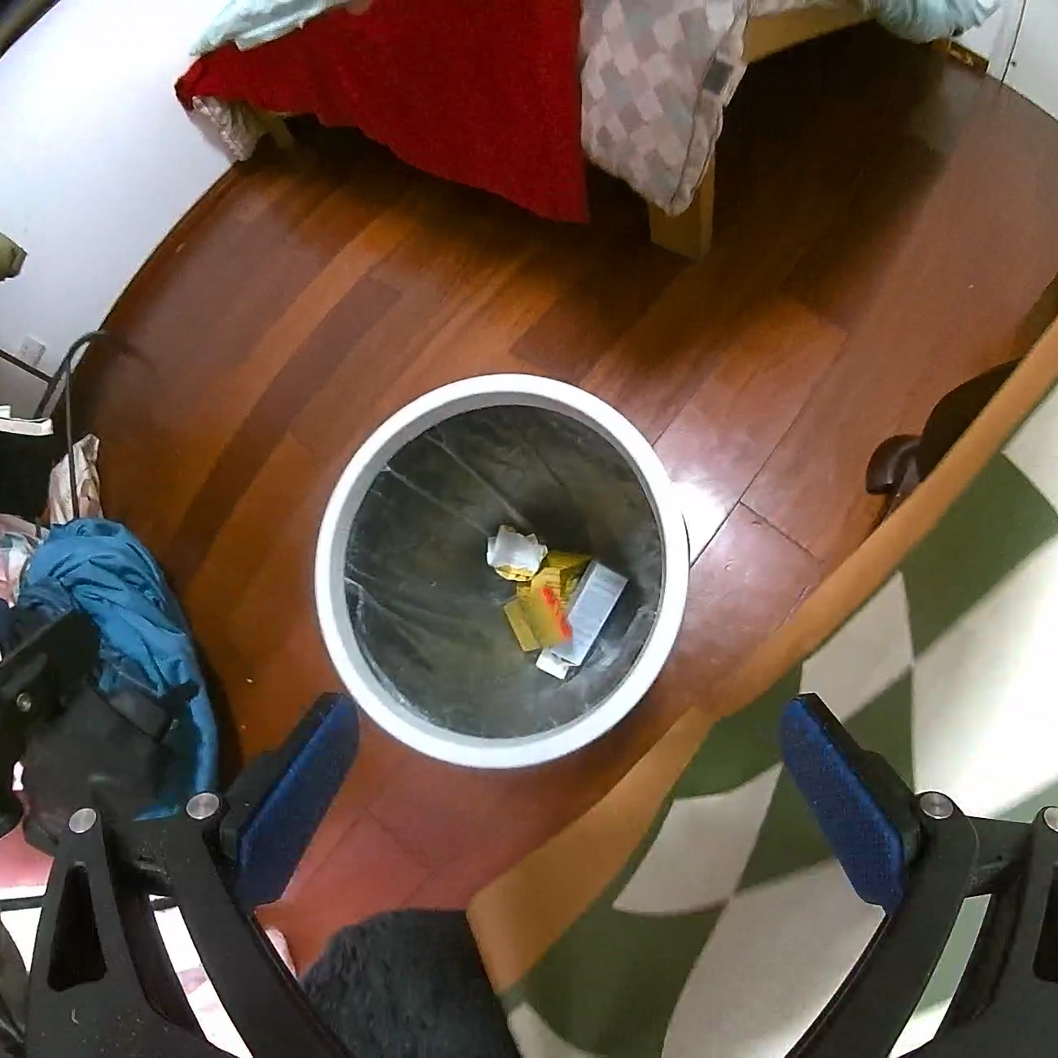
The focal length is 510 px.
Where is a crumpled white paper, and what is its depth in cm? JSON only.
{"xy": [514, 550], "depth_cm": 52.5}
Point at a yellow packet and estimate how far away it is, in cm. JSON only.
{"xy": [537, 623], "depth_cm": 52.7}
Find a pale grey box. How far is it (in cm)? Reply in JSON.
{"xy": [596, 607], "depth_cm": 49.4}
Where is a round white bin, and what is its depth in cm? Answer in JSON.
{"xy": [500, 383], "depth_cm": 31.9}
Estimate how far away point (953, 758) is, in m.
0.104
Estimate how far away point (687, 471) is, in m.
0.582
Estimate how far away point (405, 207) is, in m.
0.780
